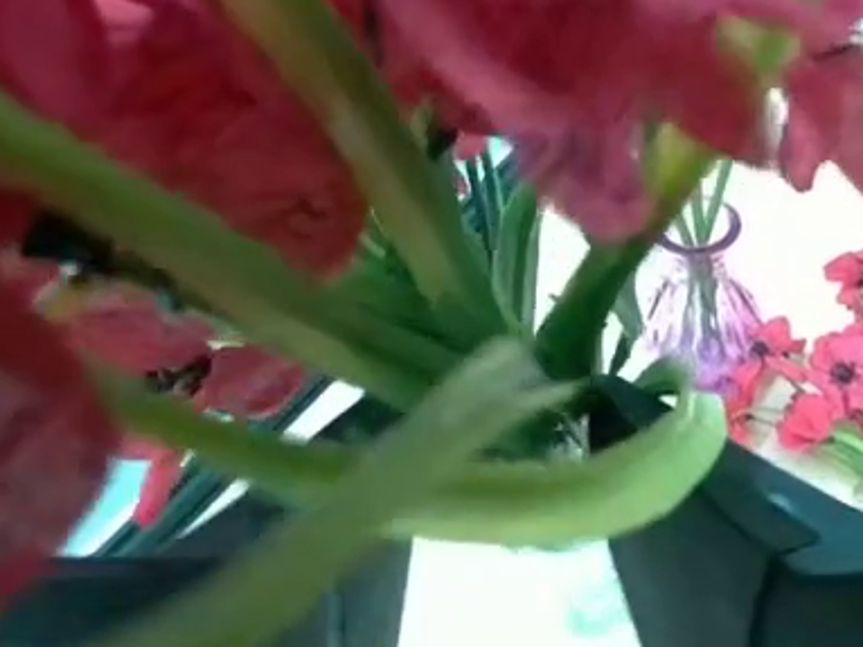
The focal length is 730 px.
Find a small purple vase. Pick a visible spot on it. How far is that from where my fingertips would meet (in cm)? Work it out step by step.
Where the fingertips would meet: at (502, 413), depth ≈ 11.0 cm
Small purple vase: at (701, 321), depth ≈ 34.8 cm
Forward = object depth - fingertip depth = 34.8 - 11.0 = 23.8 cm
Right of the fingertips ≈ 11.7 cm
Down from the fingertips ≈ -0.2 cm
Total distance = √(forward² + right² + down²) = √(23.8² + 11.7² + (-0.2)²) = 26.5 cm
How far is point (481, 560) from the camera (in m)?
0.360
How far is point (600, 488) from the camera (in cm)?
7.5
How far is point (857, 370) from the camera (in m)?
0.336
